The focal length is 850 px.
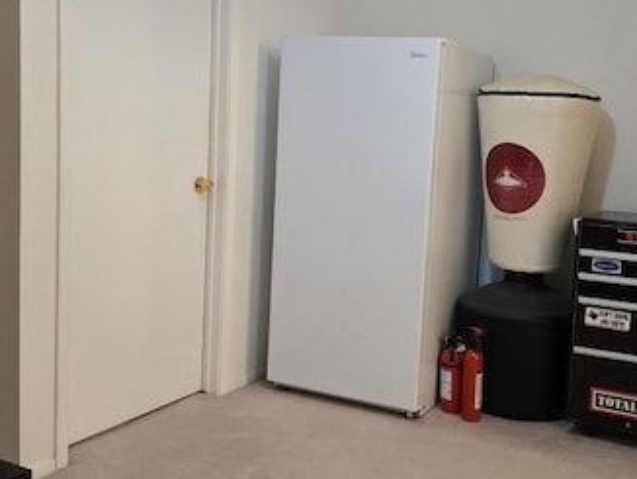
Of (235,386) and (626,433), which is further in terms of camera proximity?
(235,386)

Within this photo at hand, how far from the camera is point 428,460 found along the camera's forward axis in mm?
3053

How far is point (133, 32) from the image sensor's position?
3.12 m

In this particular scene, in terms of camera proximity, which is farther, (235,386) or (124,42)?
(235,386)

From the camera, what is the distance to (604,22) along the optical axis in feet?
11.8

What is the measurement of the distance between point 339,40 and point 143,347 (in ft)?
4.73

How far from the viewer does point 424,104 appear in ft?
10.8

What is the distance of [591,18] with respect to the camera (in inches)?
142

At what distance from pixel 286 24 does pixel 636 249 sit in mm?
1767

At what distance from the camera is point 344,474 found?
9.57ft

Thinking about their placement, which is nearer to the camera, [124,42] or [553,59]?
[124,42]

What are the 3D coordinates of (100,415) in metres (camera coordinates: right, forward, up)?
(-0.80, 3.19, -0.64)

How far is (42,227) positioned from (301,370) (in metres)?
1.37

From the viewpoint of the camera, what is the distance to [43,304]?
276cm

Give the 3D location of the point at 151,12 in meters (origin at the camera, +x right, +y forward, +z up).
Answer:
(-0.62, 3.18, 0.84)

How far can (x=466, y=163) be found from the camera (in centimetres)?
364

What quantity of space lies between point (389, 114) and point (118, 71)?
1042 millimetres

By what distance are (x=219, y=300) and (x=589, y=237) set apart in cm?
153

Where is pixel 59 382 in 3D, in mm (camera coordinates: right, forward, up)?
(-843, 2850, -465)

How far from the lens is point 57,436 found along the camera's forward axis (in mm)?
2876

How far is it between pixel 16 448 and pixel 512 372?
1.87m
